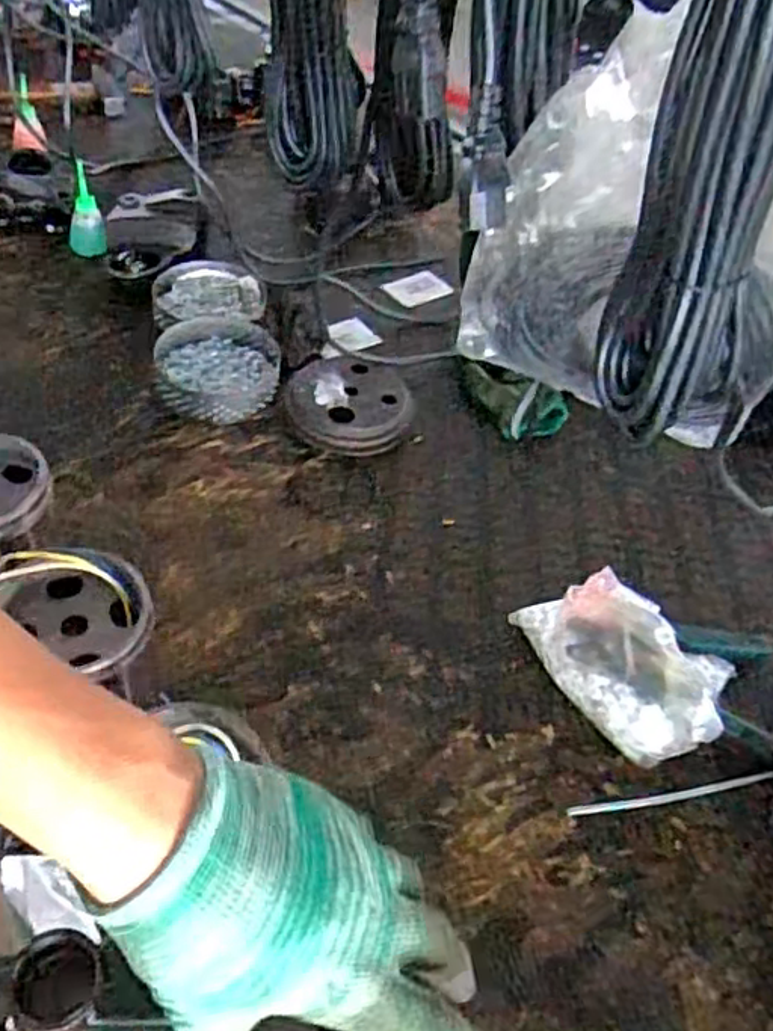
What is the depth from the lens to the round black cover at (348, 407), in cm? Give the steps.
Opposite edges: (280, 404), (415, 405)
Physical span parallel to the image plane ≈ 14.2 cm
Span in the image = √((415 - 280)² + (405 - 404)²) = 135 px
Focal length ≈ 880 px
Distance = focal length · physical span / span in the image = 880 · 14.2 / 135 = 92.6 cm
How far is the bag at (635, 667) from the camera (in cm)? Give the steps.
Opposite edges: (562, 596), (711, 743)
Physical span parallel to the image plane ≈ 16.4 cm
Span in the image = √((711 - 562)² + (743 - 596)²) = 209 px
Distance = focal length · physical span / span in the image = 880 · 16.4 / 209 = 69.1 cm
